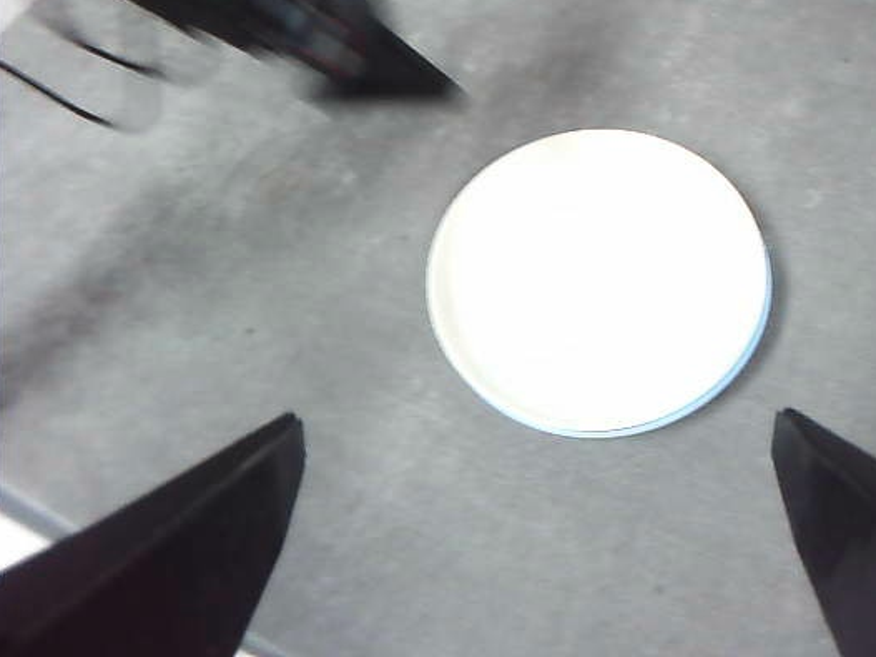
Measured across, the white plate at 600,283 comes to 21.2 centimeters.
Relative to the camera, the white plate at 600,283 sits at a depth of 47.7 centimeters.
